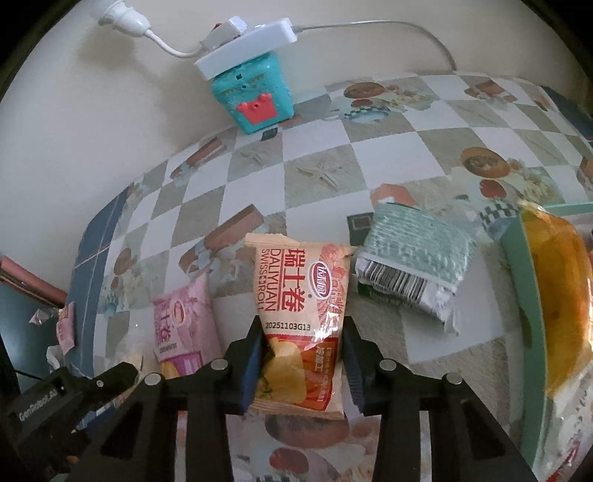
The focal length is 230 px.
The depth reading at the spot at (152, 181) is 12 inches.
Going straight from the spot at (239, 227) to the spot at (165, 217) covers 5 inches.
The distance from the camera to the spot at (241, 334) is 6 inches.
